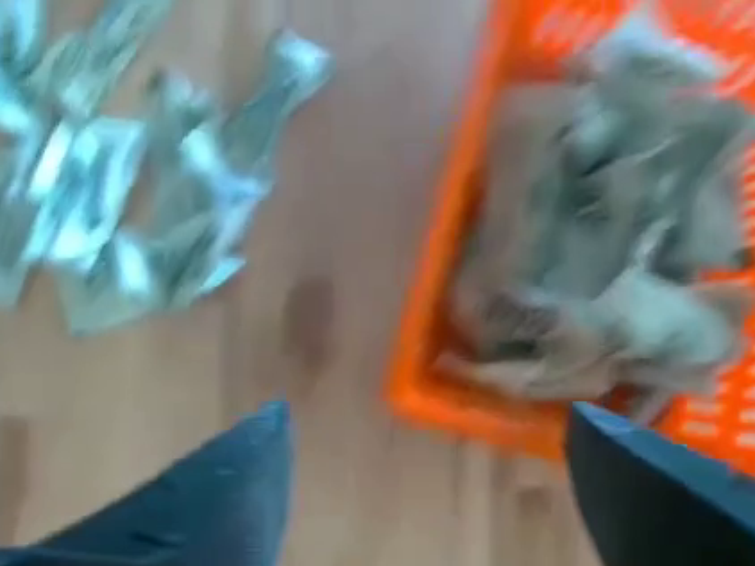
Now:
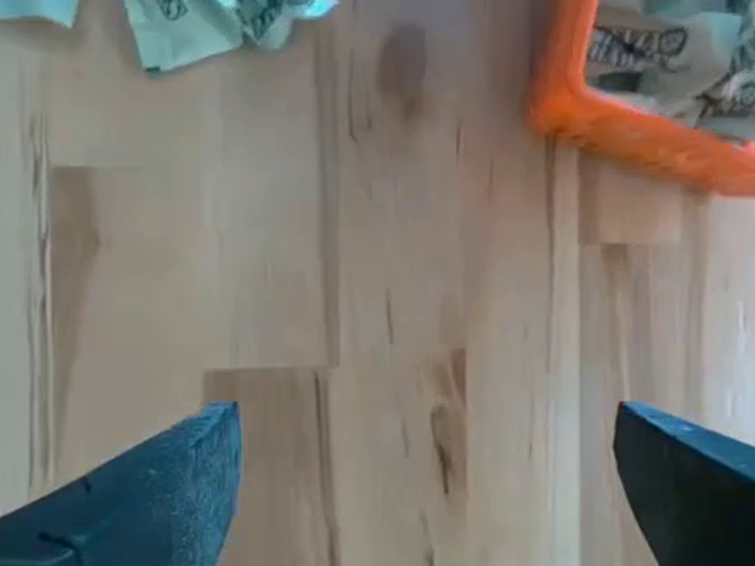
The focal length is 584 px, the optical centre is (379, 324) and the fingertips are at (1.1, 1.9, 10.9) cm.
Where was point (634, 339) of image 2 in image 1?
out of view
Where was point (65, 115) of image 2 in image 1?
[11, 376]
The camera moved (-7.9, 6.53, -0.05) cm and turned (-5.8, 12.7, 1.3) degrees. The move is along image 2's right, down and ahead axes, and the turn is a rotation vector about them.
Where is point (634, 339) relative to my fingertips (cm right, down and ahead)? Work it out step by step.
Same point in image 1: out of view, so can't triangulate
Estimated depth ≈ 21.7 cm
Right of the camera = (x - centre x) · depth / focal length = (634 - 379) · 21.7 / 584 = 9.5 cm
Down from the camera = (y - centre y) · depth / focal length = (339 - 324) · 21.7 / 584 = 0.6 cm
From the fingertips = (right, down, depth) - fingertips = (9.5, 0.6, 21.7) - (1.1, 1.9, 10.9) = (8.4, -1.3, 10.8) cm
Between the fingers? no
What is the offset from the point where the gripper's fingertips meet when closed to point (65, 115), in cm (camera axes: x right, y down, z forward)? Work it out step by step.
Same point in image 1: (11, 376)
Lens distortion: small
Without the rotation = (11, 376) rotated by (5.8, -12.7, -1.3) degrees = (-200, 332)
Shift in x = -200 - 65 = -265 px
Pixels from centre = -200 - 379 = -579 px
Depth = (focal length · move right - pixels from centre · move ahead) / shift = (584 · (-7.9) - (-579) · (-0.05)) / (-265) = (-4613.6 - 28.95) / (-265) = -4642.55 / (-265) = 17.5 cm
Right of the camera = (x - centre x) · depth / focal length = (65 - 379) · 17.5 / 584 = -9.4 cm
Down from the camera = (y - centre y) · depth / focal length = (115 - 324) · 17.5 / 584 = -6.3 cm
From the fingertips = (right, down, depth) - fingertips = (-9.4, -6.3, 17.5) - (1.1, 1.9, 10.9) = (-10.5, -8.2, 6.6) cm
Between the fingers? no
